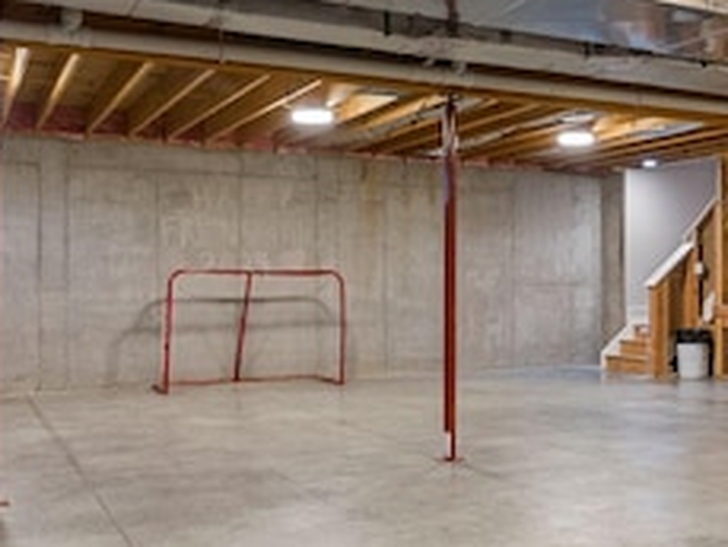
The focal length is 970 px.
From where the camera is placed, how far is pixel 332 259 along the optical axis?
10.3 meters

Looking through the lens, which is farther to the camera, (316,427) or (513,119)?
(513,119)

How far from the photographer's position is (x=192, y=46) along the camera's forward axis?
196 inches

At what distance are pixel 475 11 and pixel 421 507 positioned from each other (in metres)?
2.17

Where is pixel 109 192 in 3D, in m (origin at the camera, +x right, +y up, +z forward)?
(-2.36, 0.77, 9.43)

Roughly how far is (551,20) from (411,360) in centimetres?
677

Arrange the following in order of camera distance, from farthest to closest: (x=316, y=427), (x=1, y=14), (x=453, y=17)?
1. (x=316, y=427)
2. (x=1, y=14)
3. (x=453, y=17)

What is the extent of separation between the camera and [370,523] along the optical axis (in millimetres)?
4059

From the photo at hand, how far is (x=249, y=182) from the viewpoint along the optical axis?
9.94 m

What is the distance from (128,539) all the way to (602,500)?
206 centimetres

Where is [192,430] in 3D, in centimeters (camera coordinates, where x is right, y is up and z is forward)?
(-113, -106, 669)

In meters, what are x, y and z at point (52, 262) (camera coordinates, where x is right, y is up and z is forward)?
(-2.82, 0.11, 9.24)

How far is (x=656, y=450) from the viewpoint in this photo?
5667 millimetres

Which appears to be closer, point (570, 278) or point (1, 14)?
point (1, 14)

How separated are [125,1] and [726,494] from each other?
3.47 m

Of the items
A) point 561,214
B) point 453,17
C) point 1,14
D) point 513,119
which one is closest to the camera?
point 453,17

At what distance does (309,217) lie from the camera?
1019 centimetres

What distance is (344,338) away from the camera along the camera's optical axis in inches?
400

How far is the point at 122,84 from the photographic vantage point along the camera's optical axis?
734 cm

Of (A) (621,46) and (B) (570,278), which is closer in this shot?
(A) (621,46)

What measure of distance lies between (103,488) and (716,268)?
716 centimetres

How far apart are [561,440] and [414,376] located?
4.33 metres

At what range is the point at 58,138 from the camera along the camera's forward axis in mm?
9216
